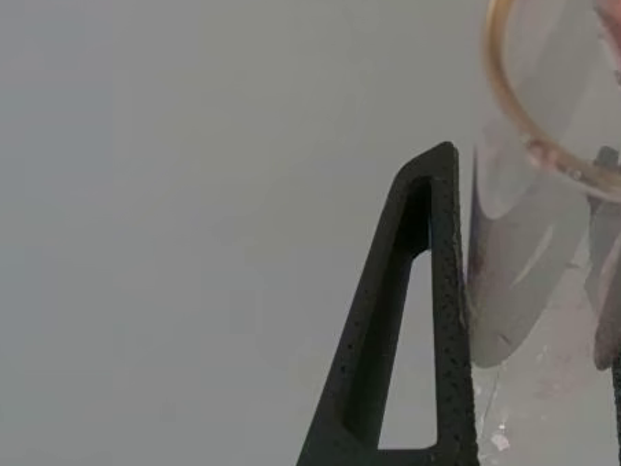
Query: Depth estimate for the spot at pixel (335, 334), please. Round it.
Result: 37 cm
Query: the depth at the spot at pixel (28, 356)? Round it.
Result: 39 cm
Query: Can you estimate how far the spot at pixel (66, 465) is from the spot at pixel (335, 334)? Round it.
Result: 12 cm
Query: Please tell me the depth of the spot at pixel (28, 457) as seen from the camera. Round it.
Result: 39 cm
